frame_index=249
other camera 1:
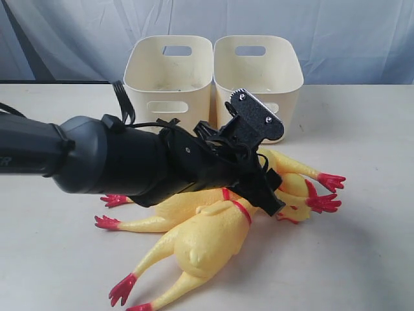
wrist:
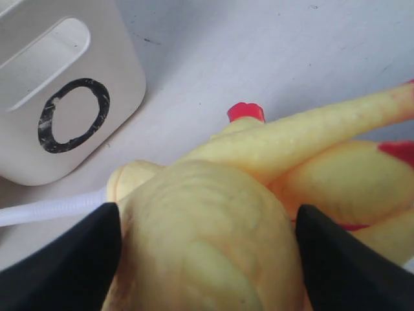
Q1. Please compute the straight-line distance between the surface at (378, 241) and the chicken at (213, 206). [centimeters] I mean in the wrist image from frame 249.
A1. 7.1 cm.

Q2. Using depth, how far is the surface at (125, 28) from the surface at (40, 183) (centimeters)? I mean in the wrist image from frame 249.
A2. 14.6 cm.

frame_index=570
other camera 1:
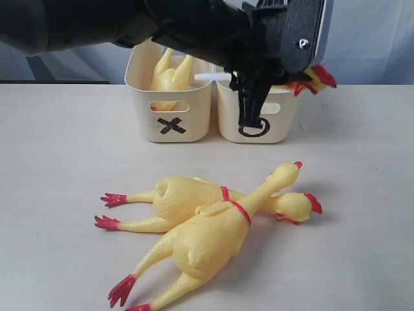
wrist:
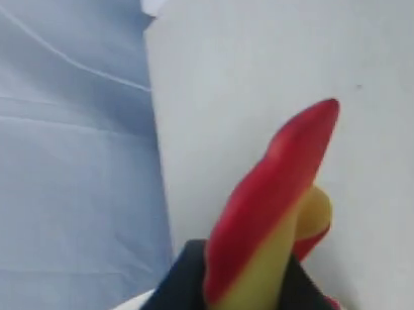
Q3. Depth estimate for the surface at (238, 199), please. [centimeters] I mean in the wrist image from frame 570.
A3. 10.0 cm.

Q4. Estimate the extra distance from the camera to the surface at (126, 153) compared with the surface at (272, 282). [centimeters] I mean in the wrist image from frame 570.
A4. 71.1 cm.

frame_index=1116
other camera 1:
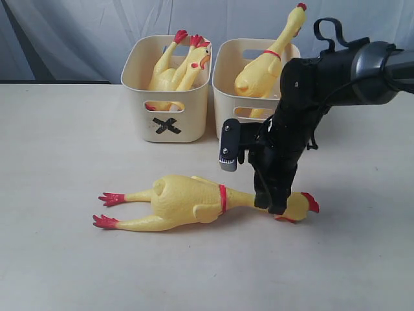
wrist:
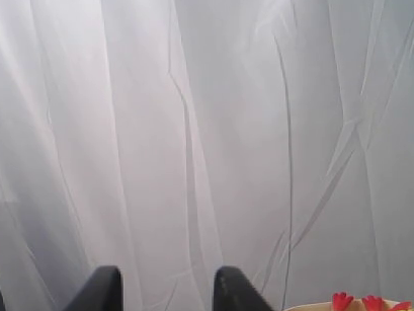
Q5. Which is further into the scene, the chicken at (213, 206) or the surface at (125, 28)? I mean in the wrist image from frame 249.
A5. The surface at (125, 28).

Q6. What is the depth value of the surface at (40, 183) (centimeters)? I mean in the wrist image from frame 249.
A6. 26.9 cm.

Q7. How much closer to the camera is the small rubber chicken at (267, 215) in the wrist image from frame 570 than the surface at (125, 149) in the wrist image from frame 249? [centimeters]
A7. 19.4 cm.

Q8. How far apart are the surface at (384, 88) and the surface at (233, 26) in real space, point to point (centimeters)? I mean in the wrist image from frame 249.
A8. 16.6 cm.

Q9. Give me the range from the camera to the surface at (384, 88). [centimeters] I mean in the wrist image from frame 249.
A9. 27.0 cm.

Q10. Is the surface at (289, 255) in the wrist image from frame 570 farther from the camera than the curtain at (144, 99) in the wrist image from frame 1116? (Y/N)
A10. N.

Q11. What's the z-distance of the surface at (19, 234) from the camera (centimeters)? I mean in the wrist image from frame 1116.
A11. 89.9 cm.

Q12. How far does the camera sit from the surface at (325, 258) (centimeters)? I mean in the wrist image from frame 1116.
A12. 85.1 cm.

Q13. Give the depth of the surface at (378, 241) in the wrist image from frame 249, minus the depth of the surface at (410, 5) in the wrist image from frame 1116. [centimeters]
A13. -67.6 cm.

